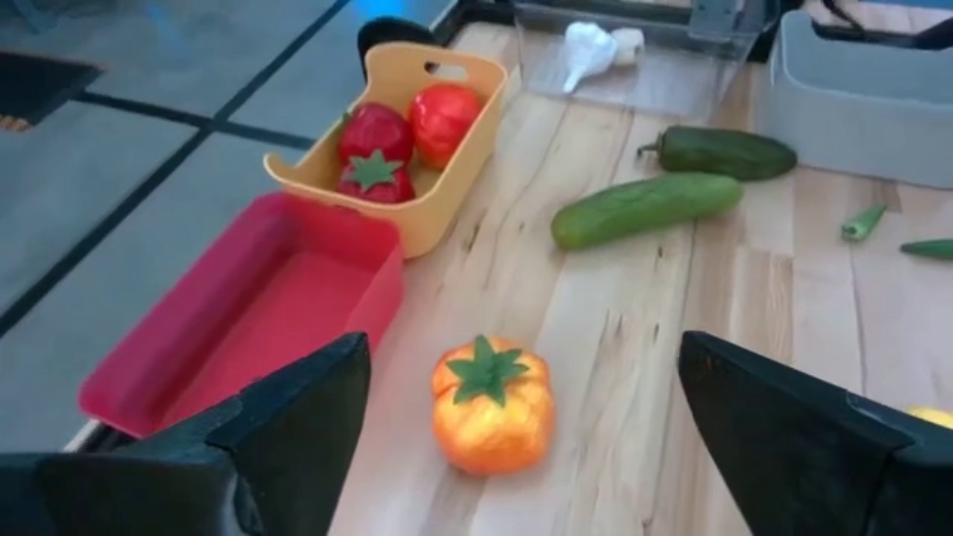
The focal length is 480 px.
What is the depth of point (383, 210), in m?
0.333
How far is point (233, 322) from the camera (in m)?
0.366
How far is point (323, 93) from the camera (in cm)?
202.8
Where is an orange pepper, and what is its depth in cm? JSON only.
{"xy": [495, 408], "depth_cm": 25.8}
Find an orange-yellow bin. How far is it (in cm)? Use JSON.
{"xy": [398, 76], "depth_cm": 47.6}
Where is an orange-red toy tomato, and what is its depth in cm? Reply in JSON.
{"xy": [448, 104], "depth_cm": 42.7}
